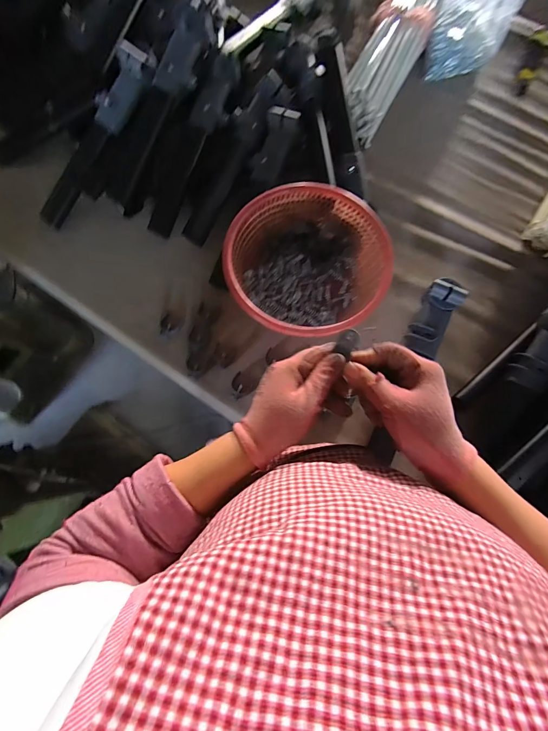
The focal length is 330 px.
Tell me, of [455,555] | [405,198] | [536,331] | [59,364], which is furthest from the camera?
[59,364]

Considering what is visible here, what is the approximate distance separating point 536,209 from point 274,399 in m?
0.802

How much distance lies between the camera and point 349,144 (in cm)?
69.2

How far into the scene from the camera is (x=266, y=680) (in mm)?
141

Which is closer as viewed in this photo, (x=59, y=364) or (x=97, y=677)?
(x=97, y=677)

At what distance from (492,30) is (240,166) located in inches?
27.35

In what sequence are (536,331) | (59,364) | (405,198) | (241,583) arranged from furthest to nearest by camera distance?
(59,364) > (405,198) > (536,331) > (241,583)

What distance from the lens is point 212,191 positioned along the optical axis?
0.703m

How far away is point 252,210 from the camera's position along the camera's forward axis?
0.642 metres

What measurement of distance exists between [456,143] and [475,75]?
20.8 cm

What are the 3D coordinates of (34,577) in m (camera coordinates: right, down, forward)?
(-0.179, 0.159, 0.249)

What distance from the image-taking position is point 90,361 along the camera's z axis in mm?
1440

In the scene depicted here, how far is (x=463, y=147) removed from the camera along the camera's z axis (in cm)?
78.9

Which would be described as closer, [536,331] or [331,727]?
[331,727]

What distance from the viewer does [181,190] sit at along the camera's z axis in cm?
70.7

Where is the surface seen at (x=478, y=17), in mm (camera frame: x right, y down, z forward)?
(474, -806, 771)

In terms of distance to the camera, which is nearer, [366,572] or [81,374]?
[366,572]

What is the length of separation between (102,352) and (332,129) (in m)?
1.243

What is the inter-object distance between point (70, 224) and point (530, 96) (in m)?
1.117

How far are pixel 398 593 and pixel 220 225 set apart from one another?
0.689 m

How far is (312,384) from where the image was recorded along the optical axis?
318 mm

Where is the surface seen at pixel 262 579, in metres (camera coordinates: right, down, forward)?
(-0.006, 0.110, 0.171)

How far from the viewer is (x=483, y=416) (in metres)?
0.589
